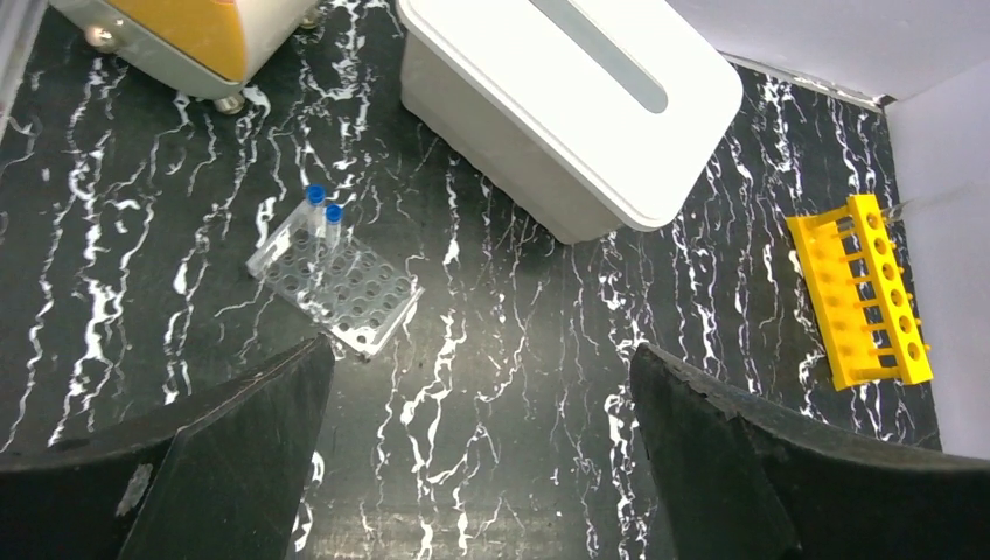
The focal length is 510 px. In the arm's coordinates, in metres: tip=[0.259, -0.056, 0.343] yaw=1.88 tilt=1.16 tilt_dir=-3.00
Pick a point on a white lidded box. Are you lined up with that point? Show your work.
White lidded box: at (573, 106)
Spot straight below the gripper: (352, 390)
Error right in the image: about 0.142 m
Error up in the image: about 0.222 m
Image right, in the arm's axes = (cos(yaw), sin(yaw)) = (cos(1.88), sin(1.88)) = (-0.304, 0.953)
Image up, in the arm's axes = (-sin(yaw), cos(yaw)) = (-0.953, -0.304)
Move = error right * image right + error up * image up = 0.142 * (-0.304, 0.953) + 0.222 * (-0.953, -0.304) = (-0.255, 0.068) m
New position = tip + move = (0.259, -0.056) + (-0.255, 0.068) = (0.004, 0.012) m
Length of the move = sqrt((-0.255)^2 + 0.068^2) = 0.264 m
Lined up (within 0.02 m)? 0.264 >= 0.02, so no
